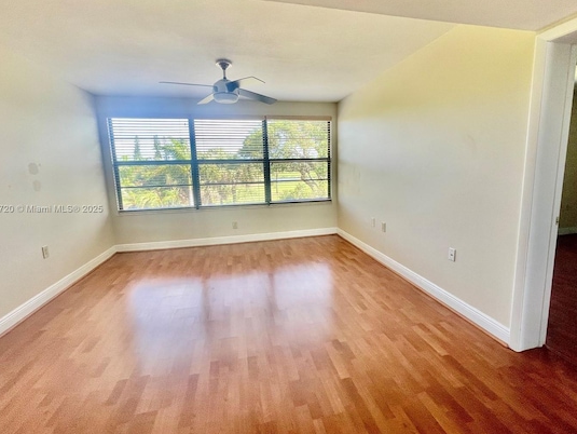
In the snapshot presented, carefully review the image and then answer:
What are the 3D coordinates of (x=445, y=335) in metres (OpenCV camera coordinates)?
(1.23, 0.91, 2.05)

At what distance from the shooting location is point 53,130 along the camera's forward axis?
3252 millimetres

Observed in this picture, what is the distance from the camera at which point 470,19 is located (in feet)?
4.79

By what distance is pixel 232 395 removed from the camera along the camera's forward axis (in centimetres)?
166

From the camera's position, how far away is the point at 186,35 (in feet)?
7.22

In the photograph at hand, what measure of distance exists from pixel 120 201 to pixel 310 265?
320 cm

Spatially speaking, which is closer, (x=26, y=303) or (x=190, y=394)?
(x=190, y=394)

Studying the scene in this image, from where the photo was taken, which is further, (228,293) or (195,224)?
(195,224)

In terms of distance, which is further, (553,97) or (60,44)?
(60,44)

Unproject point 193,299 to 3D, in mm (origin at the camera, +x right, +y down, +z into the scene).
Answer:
(-955, 842, 2916)

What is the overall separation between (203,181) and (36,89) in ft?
7.24

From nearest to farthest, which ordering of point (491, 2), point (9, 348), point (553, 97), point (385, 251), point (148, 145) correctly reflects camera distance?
point (491, 2) → point (553, 97) → point (9, 348) → point (385, 251) → point (148, 145)

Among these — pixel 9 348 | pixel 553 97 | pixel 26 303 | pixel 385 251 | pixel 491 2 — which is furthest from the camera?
pixel 385 251

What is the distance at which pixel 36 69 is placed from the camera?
2945 mm

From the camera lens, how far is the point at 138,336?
2.34 m

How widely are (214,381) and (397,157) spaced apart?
2.77m

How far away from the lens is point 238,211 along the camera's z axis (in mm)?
4857

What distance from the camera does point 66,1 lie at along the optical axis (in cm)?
178

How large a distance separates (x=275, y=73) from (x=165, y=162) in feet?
7.89

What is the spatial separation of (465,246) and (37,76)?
445 cm

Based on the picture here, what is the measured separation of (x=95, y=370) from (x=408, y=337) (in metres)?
2.21

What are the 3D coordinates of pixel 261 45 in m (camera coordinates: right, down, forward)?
(-0.23, -1.52, 2.41)

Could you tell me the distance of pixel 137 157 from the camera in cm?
449
